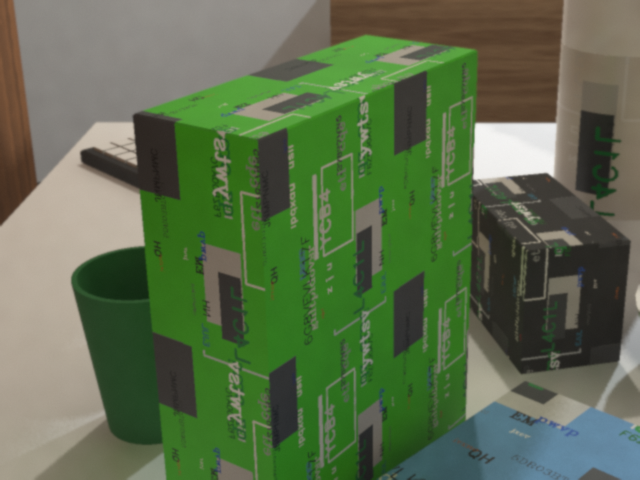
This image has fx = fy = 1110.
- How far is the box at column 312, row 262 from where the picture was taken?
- About 17.6 inches
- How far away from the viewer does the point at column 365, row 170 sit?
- About 18.3 inches
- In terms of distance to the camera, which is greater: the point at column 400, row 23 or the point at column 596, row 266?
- The point at column 400, row 23
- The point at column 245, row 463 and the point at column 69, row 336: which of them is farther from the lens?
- The point at column 69, row 336
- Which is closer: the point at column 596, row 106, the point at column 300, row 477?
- The point at column 300, row 477
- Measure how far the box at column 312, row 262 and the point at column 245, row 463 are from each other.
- About 3.6 inches
